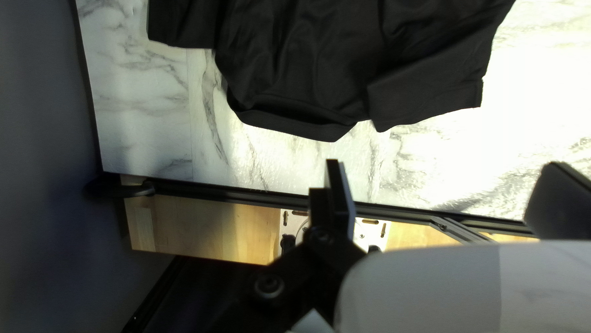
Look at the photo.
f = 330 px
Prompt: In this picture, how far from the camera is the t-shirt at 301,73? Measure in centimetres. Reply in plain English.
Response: From the viewpoint of this photo, the t-shirt at 301,73 is 47.0 centimetres away.

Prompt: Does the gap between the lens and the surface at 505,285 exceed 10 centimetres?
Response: No

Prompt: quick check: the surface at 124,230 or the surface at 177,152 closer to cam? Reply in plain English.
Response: Comparing the surface at 124,230 with the surface at 177,152, the nearer to the camera is the surface at 177,152.

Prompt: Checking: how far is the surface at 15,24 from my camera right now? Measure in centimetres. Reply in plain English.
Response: The surface at 15,24 appears at a camera distance of 39.7 centimetres.

